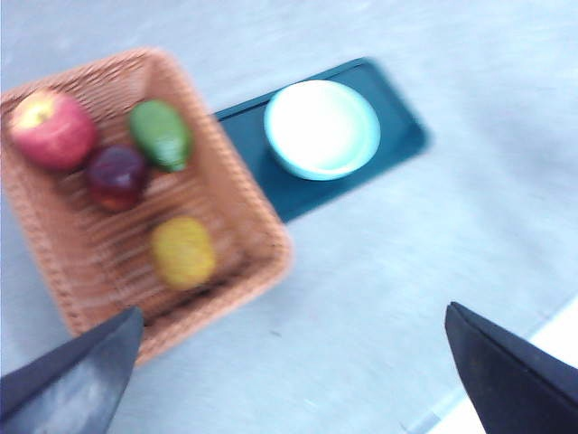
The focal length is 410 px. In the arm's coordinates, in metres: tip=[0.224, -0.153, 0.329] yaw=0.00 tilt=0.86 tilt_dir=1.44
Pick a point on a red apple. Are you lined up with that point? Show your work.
Red apple: at (51, 129)
Where the gripper would land if lowered straight down: (250, 398)
Error right in the image ≈ -0.195 m
Error up in the image ≈ 0.214 m
Image right, in the arm's axes = (cos(yaw), sin(yaw)) = (cos(0.00), sin(0.00)) = (1.000, 0.000)
Image up, in the arm's axes = (-sin(yaw), cos(yaw)) = (0.000, 1.000)
Move = error right × image right + error up × image up = -0.195 × (1.000, 0.000) + 0.214 × (0.000, 1.000) = (-0.195, 0.214) m
New position = tip + move = (0.224, -0.153) + (-0.195, 0.214) = (0.029, 0.061) m
Length of the move = √((-0.195)² + 0.214²) = 0.290 m
Lined up (within 0.02 m)? 0.290 ≥ 0.02, so no
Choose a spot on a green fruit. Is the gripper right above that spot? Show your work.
Green fruit: at (160, 135)
Where the gripper would land if lowered straight down: (250, 398)
Error right in the image ≈ -0.105 m
Error up in the image ≈ 0.231 m
Image right, in the arm's axes = (cos(yaw), sin(yaw)) = (cos(0.00), sin(0.00)) = (1.000, 0.000)
Image up, in the arm's axes = (-sin(yaw), cos(yaw)) = (0.000, 1.000)
Move = error right × image right + error up × image up = -0.105 × (1.000, 0.000) + 0.231 × (0.000, 1.000) = (-0.105, 0.231) m
New position = tip + move = (0.224, -0.153) + (-0.105, 0.231) = (0.119, 0.078) m
Length of the move = √((-0.105)² + 0.231²) = 0.254 m
Lined up (within 0.02 m)? 0.254 ≥ 0.02, so no
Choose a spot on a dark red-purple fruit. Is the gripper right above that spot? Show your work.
Dark red-purple fruit: at (116, 177)
Where the gripper would land if lowered straight down: (250, 398)
Error right in the image ≈ -0.136 m
Error up in the image ≈ 0.178 m
Image right, in the arm's axes = (cos(yaw), sin(yaw)) = (cos(0.00), sin(0.00)) = (1.000, 0.000)
Image up, in the arm's axes = (-sin(yaw), cos(yaw)) = (0.000, 1.000)
Move = error right × image right + error up × image up = -0.136 × (1.000, 0.000) + 0.178 × (0.000, 1.000) = (-0.136, 0.178) m
New position = tip + move = (0.224, -0.153) + (-0.136, 0.178) = (0.088, 0.025) m
Length of the move = √((-0.136)² + 0.178²) = 0.224 m
Lined up (within 0.02 m)? 0.224 ≥ 0.02, so no
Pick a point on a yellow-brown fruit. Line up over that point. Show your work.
Yellow-brown fruit: at (183, 251)
Where the gripper would land if lowered straight down: (250, 398)
Error right in the image ≈ -0.070 m
Error up in the image ≈ 0.116 m
Image right, in the arm's axes = (cos(yaw), sin(yaw)) = (cos(0.00), sin(0.00)) = (1.000, 0.000)
Image up, in the arm's axes = (-sin(yaw), cos(yaw)) = (0.000, 1.000)
Move = error right × image right + error up × image up = -0.070 × (1.000, 0.000) + 0.116 × (0.000, 1.000) = (-0.070, 0.116) m
New position = tip + move = (0.224, -0.153) + (-0.070, 0.116) = (0.154, -0.037) m
Length of the move = √((-0.070)² + 0.116²) = 0.135 m
Already lined up (within 0.02 m)? 0.135 ≥ 0.02, so no
